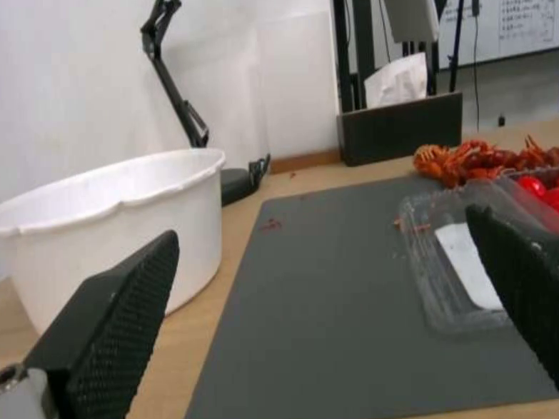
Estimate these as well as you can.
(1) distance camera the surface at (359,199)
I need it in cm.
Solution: Approx. 49.6 centimetres.
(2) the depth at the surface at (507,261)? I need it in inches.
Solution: Approx. 3.8 inches.
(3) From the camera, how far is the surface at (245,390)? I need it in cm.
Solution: Approx. 22.8 centimetres.
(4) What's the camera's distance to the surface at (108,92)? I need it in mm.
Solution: Approx. 798 millimetres.
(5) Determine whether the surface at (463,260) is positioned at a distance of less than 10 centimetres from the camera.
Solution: No.
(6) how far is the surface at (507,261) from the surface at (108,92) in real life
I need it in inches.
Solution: Approx. 34.0 inches.
